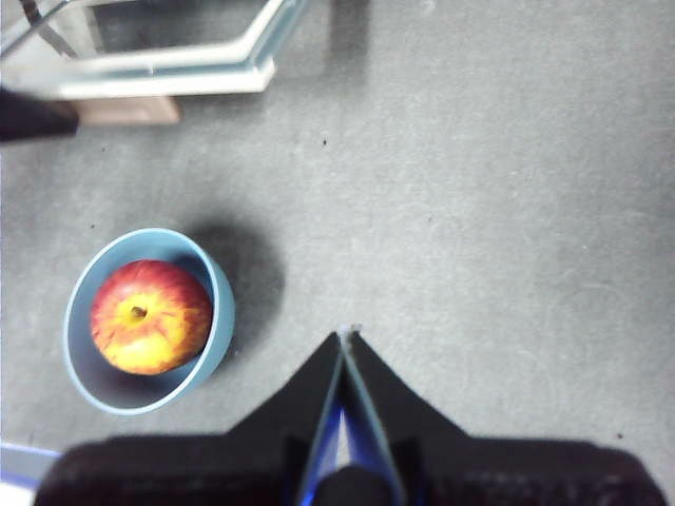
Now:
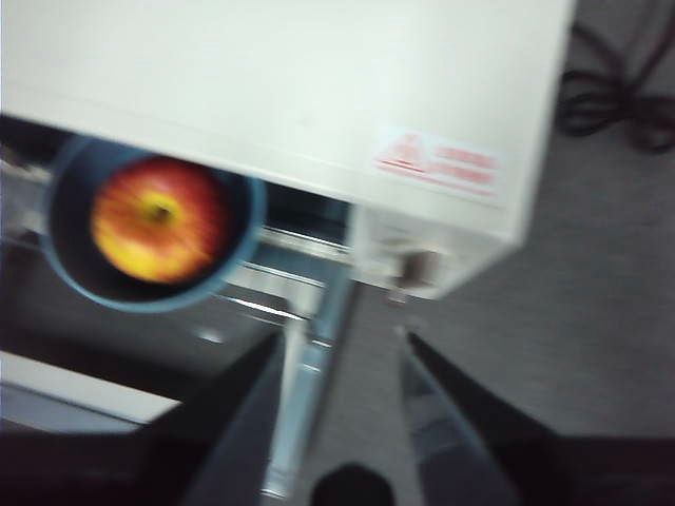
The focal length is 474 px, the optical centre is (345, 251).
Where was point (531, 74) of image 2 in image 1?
out of view
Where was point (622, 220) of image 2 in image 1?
out of view
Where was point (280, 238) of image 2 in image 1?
out of view
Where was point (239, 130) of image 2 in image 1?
out of view
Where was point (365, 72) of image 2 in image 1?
out of view
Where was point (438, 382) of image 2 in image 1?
on the gripper
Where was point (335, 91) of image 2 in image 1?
out of view
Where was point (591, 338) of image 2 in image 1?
out of view
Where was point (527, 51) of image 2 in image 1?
out of view
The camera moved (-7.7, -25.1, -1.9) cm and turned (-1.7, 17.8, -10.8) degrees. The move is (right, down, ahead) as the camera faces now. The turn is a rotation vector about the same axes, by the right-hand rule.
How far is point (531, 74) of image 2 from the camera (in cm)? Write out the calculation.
Same point in image 1: out of view, so can't triangulate
Depth: about 20.6 cm
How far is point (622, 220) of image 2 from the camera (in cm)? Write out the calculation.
Same point in image 1: out of view, so can't triangulate
Depth: about 41.1 cm
